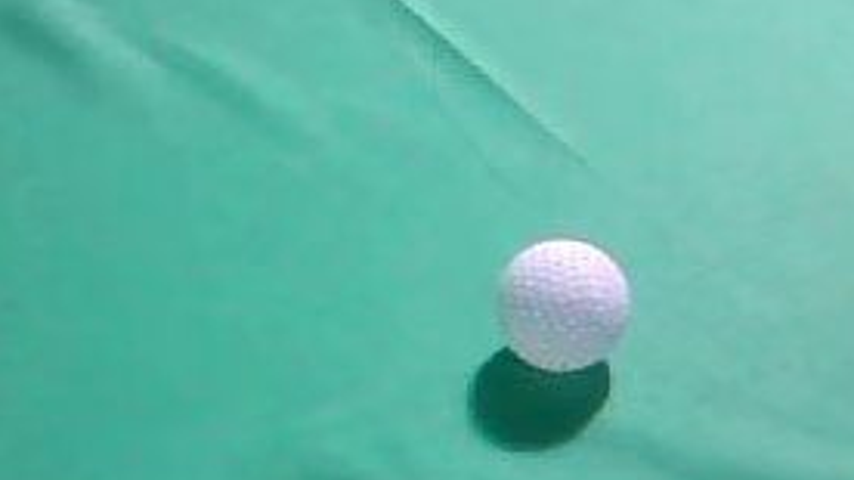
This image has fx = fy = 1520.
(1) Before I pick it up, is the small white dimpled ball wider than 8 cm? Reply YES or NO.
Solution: NO
